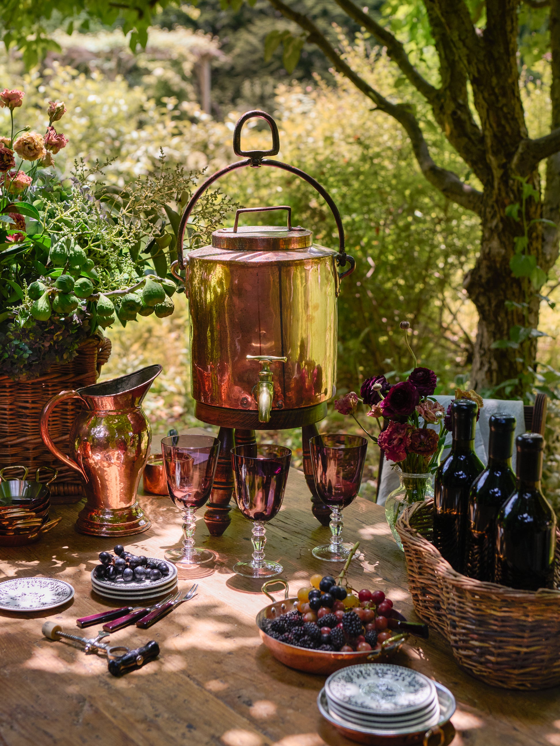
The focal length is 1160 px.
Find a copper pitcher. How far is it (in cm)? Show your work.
Pixel: (108, 451)
Edge pixels: (108, 535), (111, 380)
Apparent span = √((111 − 108)² + (535 − 380)²) = 155 px
True span ≈ 26.6 cm
Distance from the camera = focal length × true span ÷ apparent span = 1160 × 26.6 ÷ 155 = 199.1 cm
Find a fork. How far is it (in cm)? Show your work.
Pixel: (121, 612)
Edge pixels: (76, 623), (178, 594)
Apparent span = √((178 − 76)² + (623 − 594)²) = 106 px
True span ≈ 15.5 cm
Distance from the camera = focal length × true span ÷ apparent span = 1160 × 15.5 ÷ 106 = 169.6 cm
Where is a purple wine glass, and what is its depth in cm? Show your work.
Pixel: (260, 497)
Edge pixels: (257, 576), (261, 446)
Apparent span = √((261 − 257)² + (576 − 446)²) = 130 px
True span ≈ 20.1 cm
Distance from the camera = focal length × true span ÷ apparent span = 1160 × 20.1 ÷ 130 = 179.4 cm
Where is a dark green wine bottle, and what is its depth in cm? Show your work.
Pixel: (490, 498)
Edge pixels: (475, 577), (506, 415)
Apparent span = √((506 − 475)² + (577 − 415)²) = 165 px
True span ≈ 22.5 cm
Distance from the camera = focal length × true span ÷ apparent span = 1160 × 22.5 ÷ 165 = 158.2 cm
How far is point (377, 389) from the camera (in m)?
1.881
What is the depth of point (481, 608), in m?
1.495
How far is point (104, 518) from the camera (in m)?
1.995
